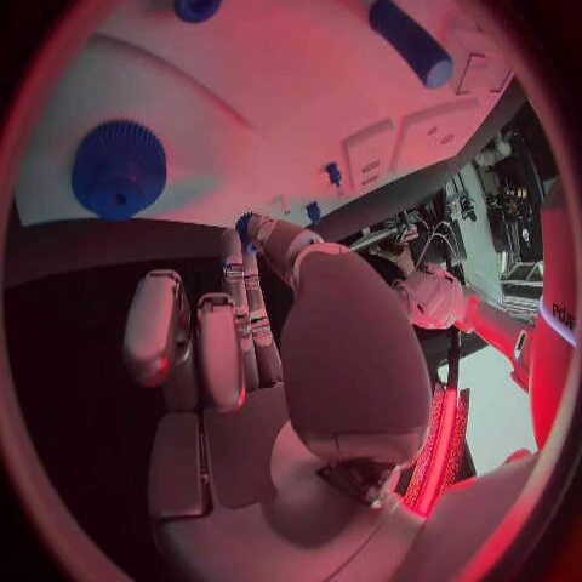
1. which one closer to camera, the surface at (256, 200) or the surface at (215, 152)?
the surface at (215, 152)
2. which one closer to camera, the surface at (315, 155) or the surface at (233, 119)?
the surface at (233, 119)
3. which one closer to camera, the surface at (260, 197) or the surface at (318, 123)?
the surface at (318, 123)
